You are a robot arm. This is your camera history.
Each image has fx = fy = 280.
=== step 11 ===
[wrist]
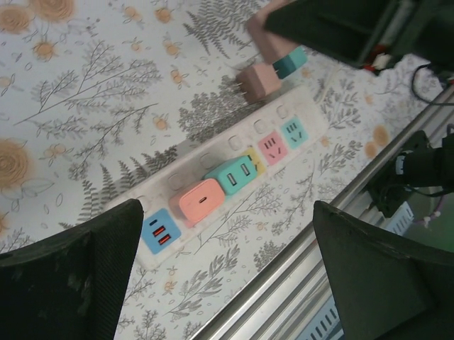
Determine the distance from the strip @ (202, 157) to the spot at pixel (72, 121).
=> 5.4 inches
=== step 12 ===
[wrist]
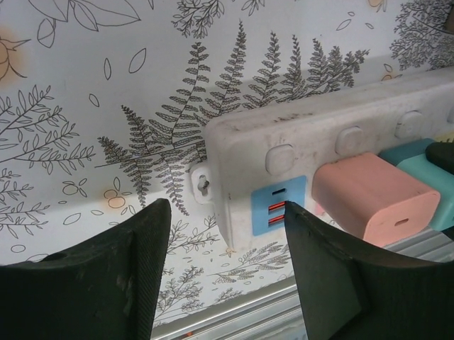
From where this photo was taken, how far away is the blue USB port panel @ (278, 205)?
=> 6.1 inches
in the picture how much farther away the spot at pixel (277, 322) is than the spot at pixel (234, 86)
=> 5.9 inches
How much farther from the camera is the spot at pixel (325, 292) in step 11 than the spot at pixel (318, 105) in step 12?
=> 9.7 inches
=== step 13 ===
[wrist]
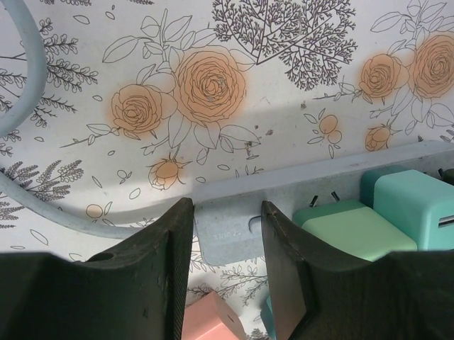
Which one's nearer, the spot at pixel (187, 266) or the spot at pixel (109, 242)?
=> The spot at pixel (187, 266)
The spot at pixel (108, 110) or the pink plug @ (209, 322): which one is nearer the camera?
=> The spot at pixel (108, 110)
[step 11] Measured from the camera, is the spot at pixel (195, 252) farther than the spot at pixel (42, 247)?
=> Yep
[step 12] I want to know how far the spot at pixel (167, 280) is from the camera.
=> 7.9 inches
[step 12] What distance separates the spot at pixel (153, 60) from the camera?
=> 4.9 inches
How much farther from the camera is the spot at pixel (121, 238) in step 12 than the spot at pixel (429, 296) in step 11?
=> 1.1 inches
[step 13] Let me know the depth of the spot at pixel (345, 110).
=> 6.9 inches
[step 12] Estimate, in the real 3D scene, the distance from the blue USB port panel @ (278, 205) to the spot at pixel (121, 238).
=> 3.5 inches
